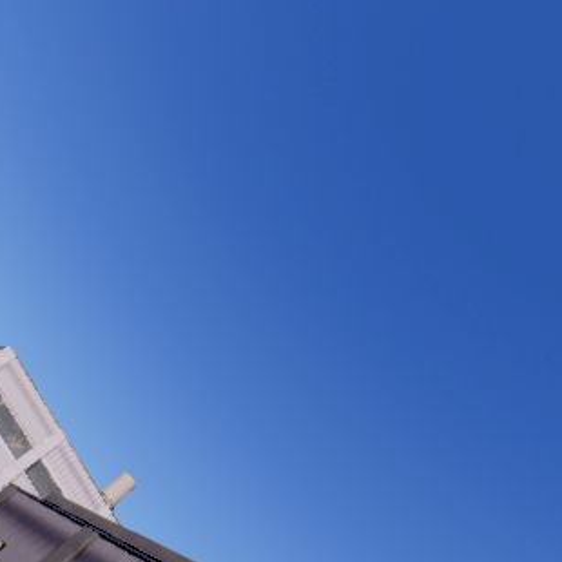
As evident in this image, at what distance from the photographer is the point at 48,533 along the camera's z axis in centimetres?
1981

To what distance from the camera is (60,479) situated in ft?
152

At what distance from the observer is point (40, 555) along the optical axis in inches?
735

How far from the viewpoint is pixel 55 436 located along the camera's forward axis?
46.2m

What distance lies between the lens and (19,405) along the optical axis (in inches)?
1759

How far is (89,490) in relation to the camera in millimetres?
47872

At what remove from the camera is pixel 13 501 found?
23.4 meters

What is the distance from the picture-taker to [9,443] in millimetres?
44022

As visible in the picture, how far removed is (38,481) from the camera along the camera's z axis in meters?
45.2

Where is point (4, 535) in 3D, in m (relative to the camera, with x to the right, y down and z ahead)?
(-10.54, 9.67, 20.97)
